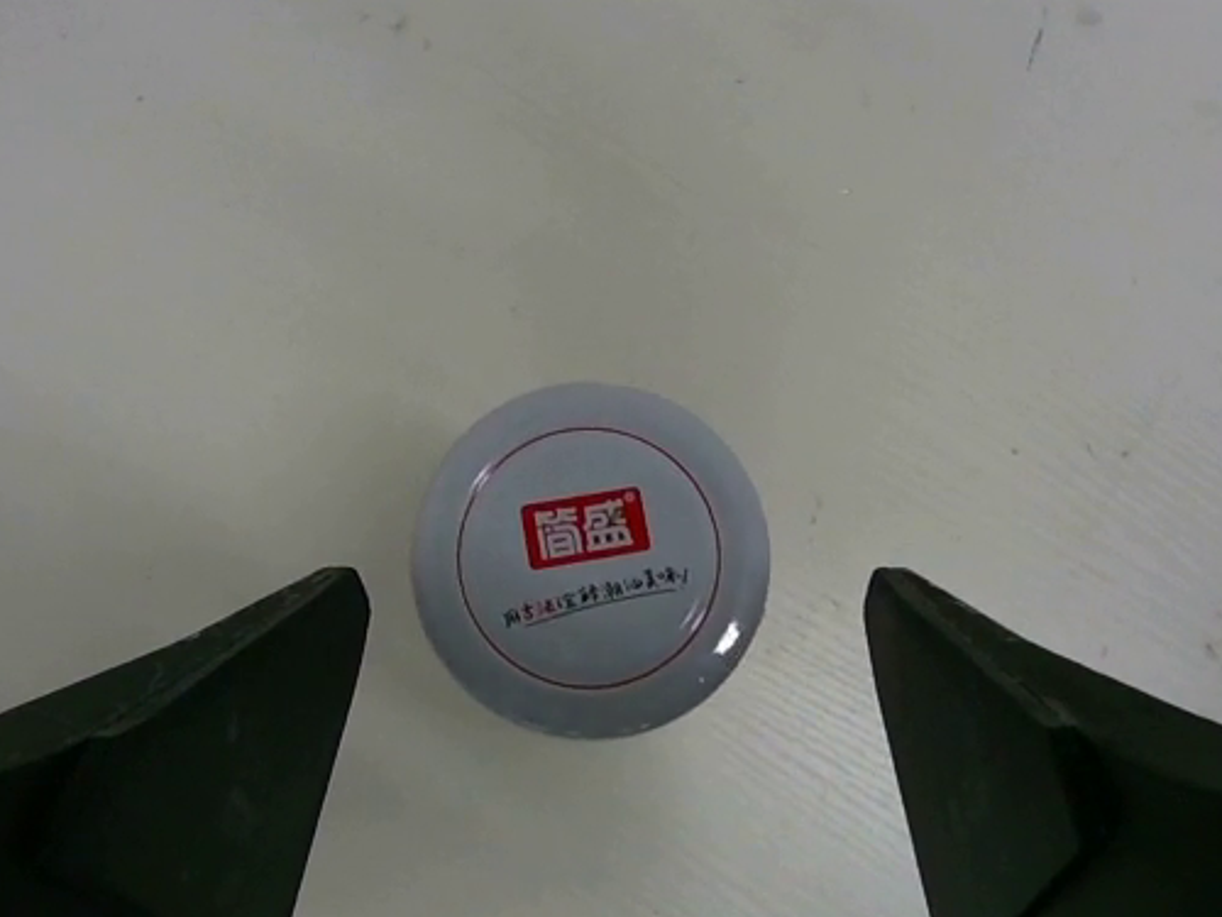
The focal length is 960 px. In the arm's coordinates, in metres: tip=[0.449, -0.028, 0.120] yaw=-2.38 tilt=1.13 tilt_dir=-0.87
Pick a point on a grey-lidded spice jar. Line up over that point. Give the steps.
Grey-lidded spice jar: at (592, 558)
Going straight down, the gripper lands at: (606, 599)
Gap right in the image ≈ -0.002 m
Gap up in the image ≈ 0.008 m
Image right, in the arm's axes = (cos(yaw), sin(yaw)) = (cos(-2.38), sin(-2.38)) = (-0.724, -0.690)
Image up, in the arm's axes = (-sin(yaw), cos(yaw)) = (0.690, -0.724)
Move = gap right * image right + gap up * image up = -0.002 * (-0.724, -0.690) + 0.008 * (0.690, -0.724) = (0.007, -0.004) m
Target = tip + move = (0.449, -0.028) + (0.007, -0.004) = (0.456, -0.032) m
Length of the move = sqrt(0.007^2 + (-0.004)^2) = 0.008 m
Already lined up (within 0.02 m)? 0.008 < 0.02, so yes
